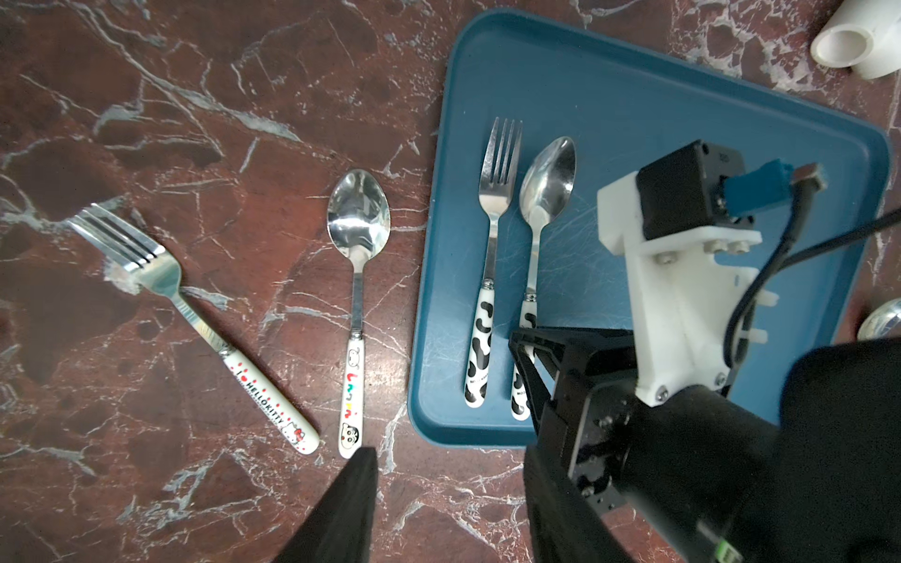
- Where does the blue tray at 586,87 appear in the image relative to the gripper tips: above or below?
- The blue tray at 586,87 appears above the gripper tips in the image.
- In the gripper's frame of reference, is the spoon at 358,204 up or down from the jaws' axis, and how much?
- Go 4.3 centimetres up.
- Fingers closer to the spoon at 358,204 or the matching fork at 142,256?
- Pretty sure it's the spoon.
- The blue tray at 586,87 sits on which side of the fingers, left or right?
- My answer: right.
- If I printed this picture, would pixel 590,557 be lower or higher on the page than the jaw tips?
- Pixel 590,557 is lower in the picture.
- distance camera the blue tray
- Approximately 21.0 centimetres.
